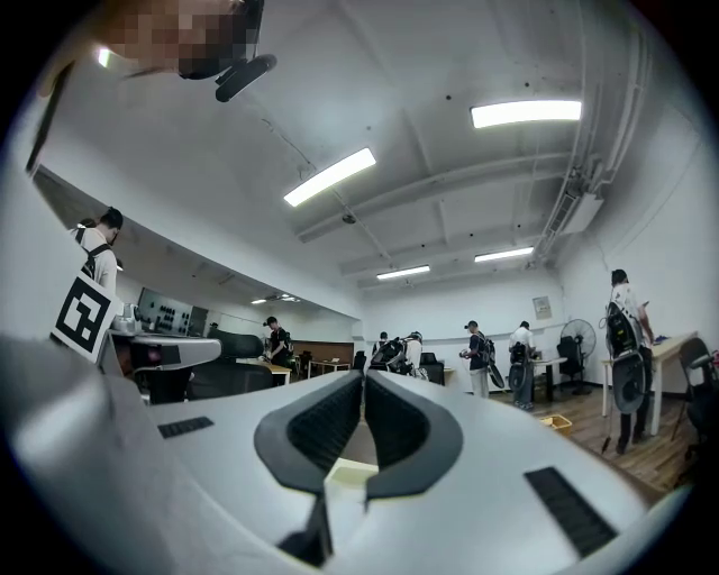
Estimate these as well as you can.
**Range to point <482, 290>?**
About 3.87 m.

**Point <235, 185> is how far from the camera?**
It's roughly 2.28 m from the lens.

**Who's farther from the camera here, point <389, 322> or point <512, 245>?**
The farther one is point <389, 322>.

**Length of the straight line joining point <482, 290> and point <233, 233>?**
About 5.54 m apart.

**Quick one: depth of point <233, 233>?**
It's about 2.30 m away.

**is point <302, 363> further away than 4 m from cam**
yes

**depth of point <298, 240>**
Estimated at 3.54 m.

